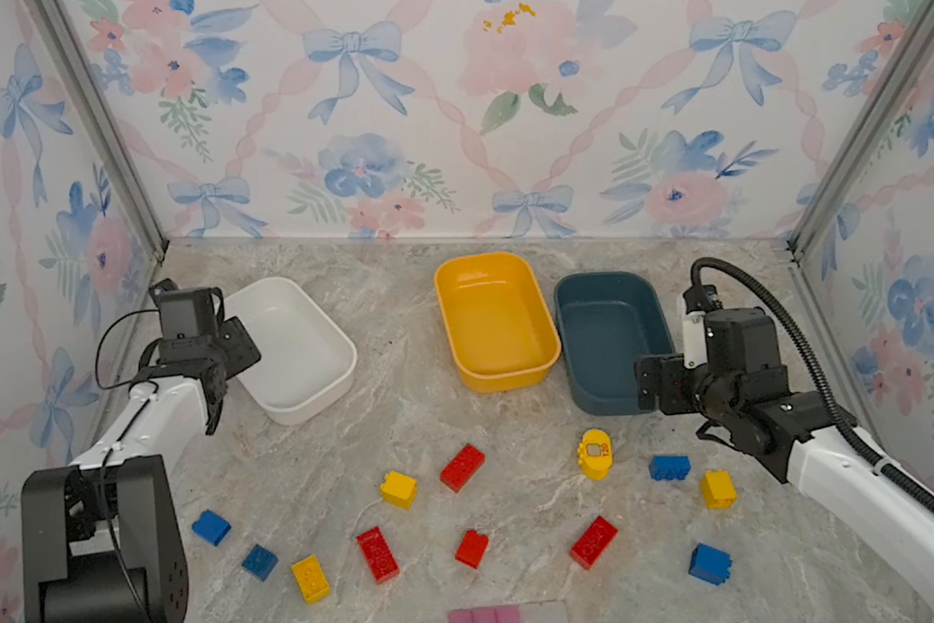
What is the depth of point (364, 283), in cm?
117.3
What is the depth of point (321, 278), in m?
1.18
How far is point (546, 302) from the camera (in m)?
1.07
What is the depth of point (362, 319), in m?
1.13
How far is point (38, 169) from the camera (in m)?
0.92
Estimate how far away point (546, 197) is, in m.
1.20
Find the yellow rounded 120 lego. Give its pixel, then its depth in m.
(596, 445), 0.946 m
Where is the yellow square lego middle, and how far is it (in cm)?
(397, 489), 90.9 cm
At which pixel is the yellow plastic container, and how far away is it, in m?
(497, 322), 1.164 m
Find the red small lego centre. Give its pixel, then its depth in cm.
(473, 545), 88.1 cm
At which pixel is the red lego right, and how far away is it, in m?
(600, 531), 0.880 m
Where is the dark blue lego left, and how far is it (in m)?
(260, 561), 0.858 m
